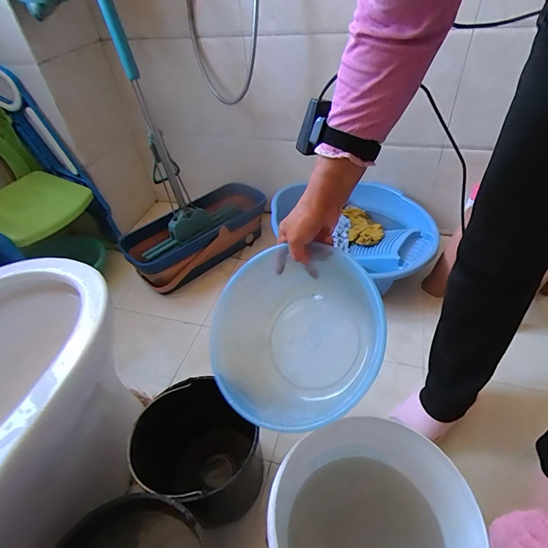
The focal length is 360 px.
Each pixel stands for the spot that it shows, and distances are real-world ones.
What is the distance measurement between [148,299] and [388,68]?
0.94 m

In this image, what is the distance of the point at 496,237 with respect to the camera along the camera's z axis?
51.6 centimetres

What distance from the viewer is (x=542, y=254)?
0.52 metres

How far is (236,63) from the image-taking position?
109.3 centimetres

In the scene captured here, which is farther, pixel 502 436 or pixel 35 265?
pixel 502 436

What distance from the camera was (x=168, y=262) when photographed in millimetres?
1029

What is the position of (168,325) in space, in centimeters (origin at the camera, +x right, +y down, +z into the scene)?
(-30.1, 14.8, 101.5)

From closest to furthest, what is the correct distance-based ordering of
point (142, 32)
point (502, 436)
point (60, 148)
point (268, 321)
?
point (268, 321)
point (502, 436)
point (142, 32)
point (60, 148)

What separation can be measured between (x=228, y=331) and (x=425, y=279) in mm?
715

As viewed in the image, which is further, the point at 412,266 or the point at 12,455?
the point at 412,266

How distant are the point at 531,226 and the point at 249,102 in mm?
974

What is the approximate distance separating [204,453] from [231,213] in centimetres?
75.9

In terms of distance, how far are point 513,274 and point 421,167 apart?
2.126 feet

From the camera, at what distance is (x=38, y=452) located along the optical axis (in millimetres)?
456

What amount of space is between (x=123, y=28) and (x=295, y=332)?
91.7 cm

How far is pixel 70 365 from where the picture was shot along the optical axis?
1.574 ft

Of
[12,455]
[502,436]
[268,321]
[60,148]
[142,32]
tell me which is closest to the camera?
[12,455]

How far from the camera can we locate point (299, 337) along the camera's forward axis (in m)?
0.60

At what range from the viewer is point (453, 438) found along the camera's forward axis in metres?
0.84

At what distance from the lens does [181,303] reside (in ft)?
3.57

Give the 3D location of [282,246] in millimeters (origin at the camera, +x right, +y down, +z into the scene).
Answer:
(13, -42, 539)

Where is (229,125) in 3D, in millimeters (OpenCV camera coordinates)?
(-151, -501, 1205)
